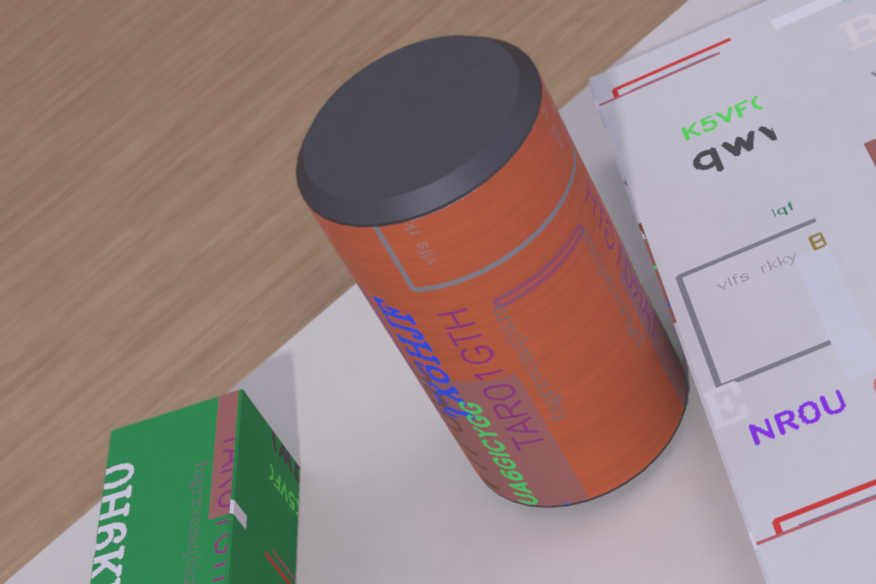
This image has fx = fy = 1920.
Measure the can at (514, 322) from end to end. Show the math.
Real size ≈ 13.3 cm
Endpoints: (381, 57), (601, 496)
Apparent size = √((601 − 381)² + (496 − 57)²) = 491 px
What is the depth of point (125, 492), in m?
0.546
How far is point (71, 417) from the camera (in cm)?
202.1
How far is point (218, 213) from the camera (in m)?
2.163
